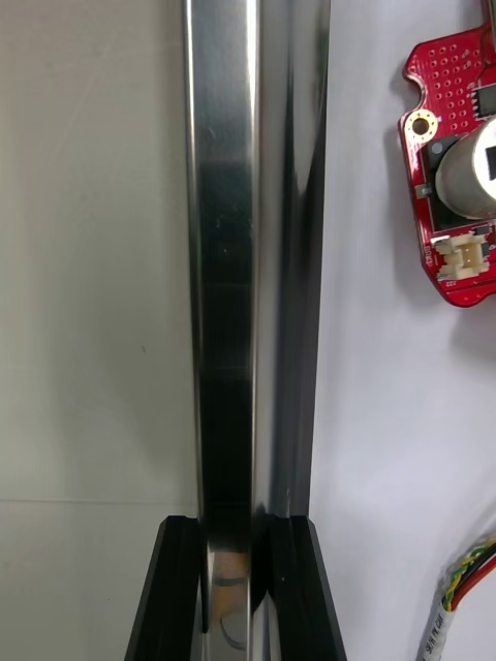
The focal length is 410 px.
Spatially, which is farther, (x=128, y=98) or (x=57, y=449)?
(x=57, y=449)

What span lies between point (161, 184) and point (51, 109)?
0.028m

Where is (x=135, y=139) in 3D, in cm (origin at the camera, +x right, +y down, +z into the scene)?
(-2.3, -4.2, 8.9)

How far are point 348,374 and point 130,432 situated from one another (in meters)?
0.061

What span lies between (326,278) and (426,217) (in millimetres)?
24

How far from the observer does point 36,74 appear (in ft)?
0.282

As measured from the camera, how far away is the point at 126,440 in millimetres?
114

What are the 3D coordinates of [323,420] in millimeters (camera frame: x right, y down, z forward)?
(22, 24, 106)

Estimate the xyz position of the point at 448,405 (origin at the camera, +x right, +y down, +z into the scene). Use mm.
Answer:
(53, 19, 103)

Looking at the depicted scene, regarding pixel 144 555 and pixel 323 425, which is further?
pixel 144 555

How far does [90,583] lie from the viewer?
13.3 cm

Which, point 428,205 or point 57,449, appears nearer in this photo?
point 428,205

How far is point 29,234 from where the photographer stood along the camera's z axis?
0.097 meters

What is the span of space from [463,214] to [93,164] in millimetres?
79

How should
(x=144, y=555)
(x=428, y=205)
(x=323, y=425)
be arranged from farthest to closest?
(x=144, y=555) > (x=323, y=425) > (x=428, y=205)

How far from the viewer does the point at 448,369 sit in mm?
100

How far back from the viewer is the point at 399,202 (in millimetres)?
88

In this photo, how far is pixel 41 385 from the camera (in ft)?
0.359

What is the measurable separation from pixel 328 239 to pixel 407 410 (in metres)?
0.049

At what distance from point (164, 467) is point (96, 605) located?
64mm

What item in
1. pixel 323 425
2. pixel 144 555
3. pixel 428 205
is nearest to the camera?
pixel 428 205

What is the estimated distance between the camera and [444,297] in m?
0.088

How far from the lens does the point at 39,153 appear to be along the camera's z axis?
0.298 feet
